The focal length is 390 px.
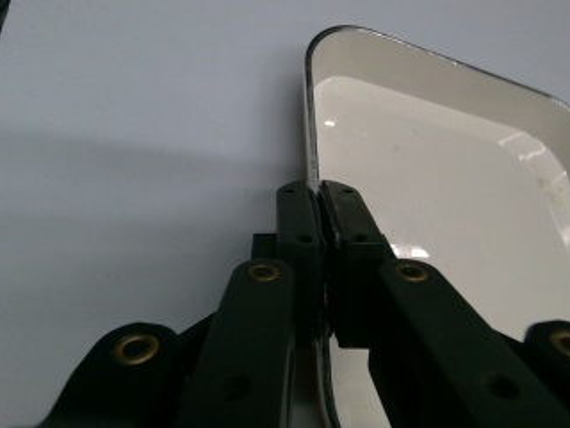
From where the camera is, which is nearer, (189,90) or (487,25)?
(189,90)

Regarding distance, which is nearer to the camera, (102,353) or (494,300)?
(102,353)

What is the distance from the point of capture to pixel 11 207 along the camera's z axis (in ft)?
0.288

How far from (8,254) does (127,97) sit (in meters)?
0.054

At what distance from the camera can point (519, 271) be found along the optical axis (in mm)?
137

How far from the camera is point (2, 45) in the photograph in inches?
4.15

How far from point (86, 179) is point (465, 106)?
0.151 metres

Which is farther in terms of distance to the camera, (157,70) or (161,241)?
(157,70)

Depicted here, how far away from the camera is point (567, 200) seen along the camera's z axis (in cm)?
16.9

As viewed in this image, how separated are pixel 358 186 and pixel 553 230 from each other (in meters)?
0.097

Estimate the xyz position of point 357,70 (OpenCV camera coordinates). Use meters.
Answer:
(0.028, -0.055, 0.147)

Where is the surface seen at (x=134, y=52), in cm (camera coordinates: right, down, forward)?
(-4.7, -5.1, 12.1)

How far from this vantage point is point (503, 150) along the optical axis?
0.564 ft

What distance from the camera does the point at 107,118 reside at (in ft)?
0.352

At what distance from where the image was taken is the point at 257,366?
0.048m

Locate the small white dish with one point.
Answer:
[316,125]

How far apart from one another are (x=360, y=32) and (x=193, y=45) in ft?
0.189

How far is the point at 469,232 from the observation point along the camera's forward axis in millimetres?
141
